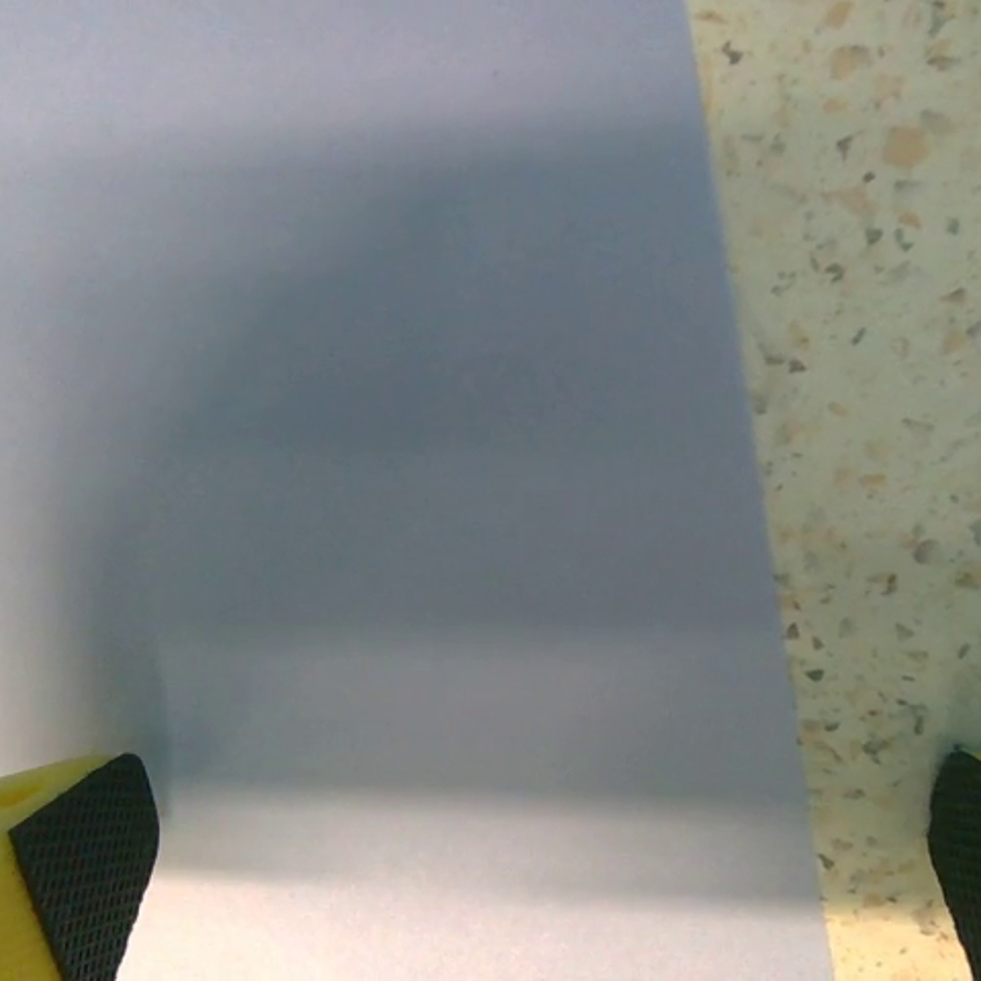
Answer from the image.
My hand camera: how far up or down to the sheet at column 319, row 409 from my aim? up 42 millimetres
By how much, and which way, is the sheet at column 319, row 409 off to the side of the gripper? left 25 millimetres
How far forward of the tool tip is the sheet at column 319, row 409, along the tool axis? 16 millimetres
